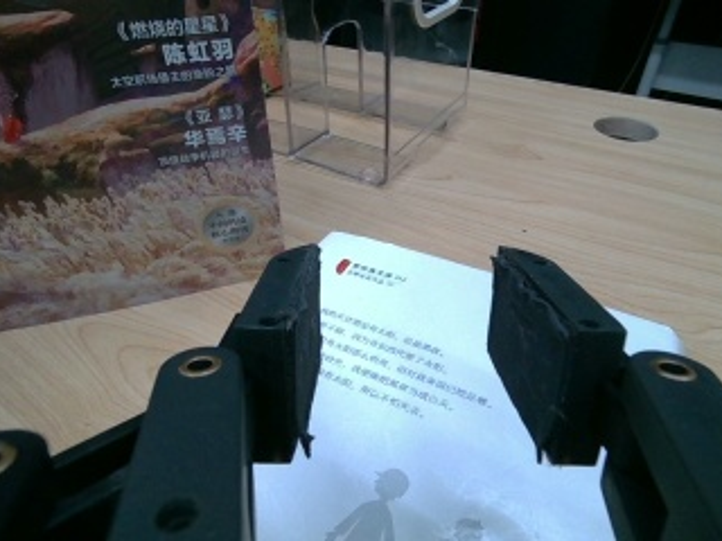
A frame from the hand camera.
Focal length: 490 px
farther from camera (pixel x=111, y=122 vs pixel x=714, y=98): pixel x=714, y=98
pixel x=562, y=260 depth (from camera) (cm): 27.0
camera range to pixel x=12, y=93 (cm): 18.4
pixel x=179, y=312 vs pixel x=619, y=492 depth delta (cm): 17.6
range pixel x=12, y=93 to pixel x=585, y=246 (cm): 28.2
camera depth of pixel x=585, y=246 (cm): 27.9
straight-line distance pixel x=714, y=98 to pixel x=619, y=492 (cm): 191.5
